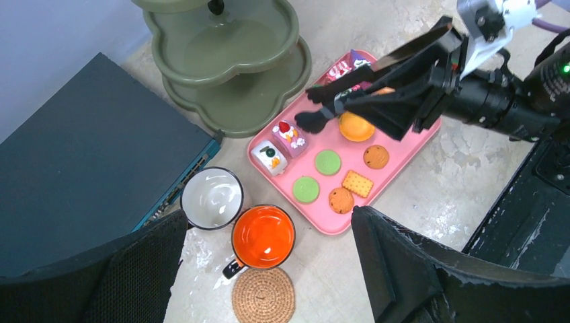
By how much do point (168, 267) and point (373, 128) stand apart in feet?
1.421

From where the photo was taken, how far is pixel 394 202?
48.4cm

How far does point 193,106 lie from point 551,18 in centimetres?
72.4

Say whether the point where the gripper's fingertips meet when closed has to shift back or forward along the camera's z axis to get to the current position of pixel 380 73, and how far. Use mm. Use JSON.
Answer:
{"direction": "forward", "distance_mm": 175}

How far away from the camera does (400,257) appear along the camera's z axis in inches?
3.64

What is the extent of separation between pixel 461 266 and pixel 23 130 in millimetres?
657

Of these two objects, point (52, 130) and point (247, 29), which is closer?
point (247, 29)

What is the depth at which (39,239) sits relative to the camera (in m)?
0.441

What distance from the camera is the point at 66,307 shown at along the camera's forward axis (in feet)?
0.211

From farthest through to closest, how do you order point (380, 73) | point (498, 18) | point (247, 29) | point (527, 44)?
point (527, 44) > point (247, 29) > point (380, 73) > point (498, 18)

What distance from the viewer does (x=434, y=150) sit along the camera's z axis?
1.662 ft

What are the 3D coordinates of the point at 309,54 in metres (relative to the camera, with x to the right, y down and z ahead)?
(0.039, -0.211, 0.556)

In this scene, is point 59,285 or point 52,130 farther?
point 52,130

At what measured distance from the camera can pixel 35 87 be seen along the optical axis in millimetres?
510

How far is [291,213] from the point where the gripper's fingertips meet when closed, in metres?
0.341

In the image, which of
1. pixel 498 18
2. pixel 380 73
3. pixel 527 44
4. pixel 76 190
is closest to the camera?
pixel 498 18

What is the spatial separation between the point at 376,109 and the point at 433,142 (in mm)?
241

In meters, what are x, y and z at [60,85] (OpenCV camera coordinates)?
(-0.433, -0.150, 0.541)

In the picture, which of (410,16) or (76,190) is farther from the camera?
(410,16)

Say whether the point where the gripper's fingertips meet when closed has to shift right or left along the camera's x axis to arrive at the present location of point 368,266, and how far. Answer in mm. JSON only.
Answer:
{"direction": "right", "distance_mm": 42}

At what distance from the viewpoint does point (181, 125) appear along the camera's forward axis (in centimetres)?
48.6

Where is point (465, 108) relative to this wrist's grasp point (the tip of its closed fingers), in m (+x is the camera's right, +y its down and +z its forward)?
(0.190, -0.082, 0.148)

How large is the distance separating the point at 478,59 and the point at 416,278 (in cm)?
25.3

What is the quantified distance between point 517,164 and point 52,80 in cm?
84.5

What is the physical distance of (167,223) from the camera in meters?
0.121

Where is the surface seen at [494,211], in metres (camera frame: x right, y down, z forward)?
(0.341, 0.078, 0.475)

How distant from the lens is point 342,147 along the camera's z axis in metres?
0.510
